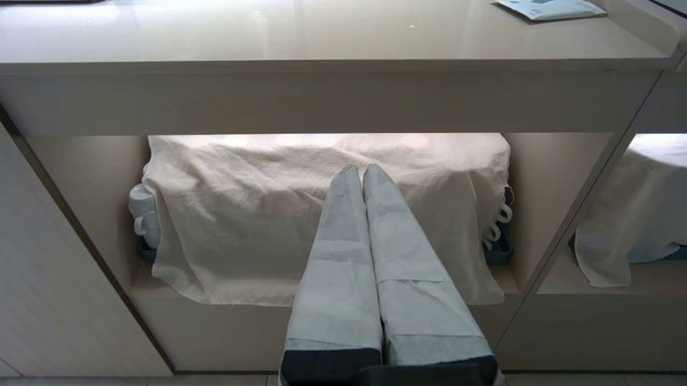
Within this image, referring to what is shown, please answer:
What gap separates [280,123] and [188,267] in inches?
17.73

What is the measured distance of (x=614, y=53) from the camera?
1.543ft

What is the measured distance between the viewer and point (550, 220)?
0.702 metres

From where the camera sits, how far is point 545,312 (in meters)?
0.860

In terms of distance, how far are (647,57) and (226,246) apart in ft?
2.389

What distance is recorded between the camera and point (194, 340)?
91.4 centimetres

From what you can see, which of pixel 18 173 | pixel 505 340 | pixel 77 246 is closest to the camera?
pixel 18 173

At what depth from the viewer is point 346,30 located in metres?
0.517

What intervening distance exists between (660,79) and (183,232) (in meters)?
0.794

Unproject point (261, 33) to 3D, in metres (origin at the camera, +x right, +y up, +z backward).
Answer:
(-0.107, 0.206, -0.505)

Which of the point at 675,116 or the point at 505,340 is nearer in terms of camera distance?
the point at 675,116

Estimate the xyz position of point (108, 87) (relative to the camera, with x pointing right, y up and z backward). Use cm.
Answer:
(-28.6, 12.8, -46.3)

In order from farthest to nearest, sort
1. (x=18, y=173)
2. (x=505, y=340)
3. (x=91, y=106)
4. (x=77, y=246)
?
(x=505, y=340) → (x=77, y=246) → (x=18, y=173) → (x=91, y=106)

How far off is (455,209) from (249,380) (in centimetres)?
74.1

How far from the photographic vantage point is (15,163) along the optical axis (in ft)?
1.721

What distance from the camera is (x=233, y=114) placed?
0.494 meters

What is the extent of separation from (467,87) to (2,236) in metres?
0.764

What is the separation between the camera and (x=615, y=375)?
1.098 metres

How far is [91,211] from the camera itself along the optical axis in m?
0.665

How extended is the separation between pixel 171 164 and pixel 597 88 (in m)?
0.739

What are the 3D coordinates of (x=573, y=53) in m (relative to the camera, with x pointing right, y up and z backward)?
(0.271, 0.165, -0.470)

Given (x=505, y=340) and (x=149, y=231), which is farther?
(x=505, y=340)

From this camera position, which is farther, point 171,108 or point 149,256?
point 149,256
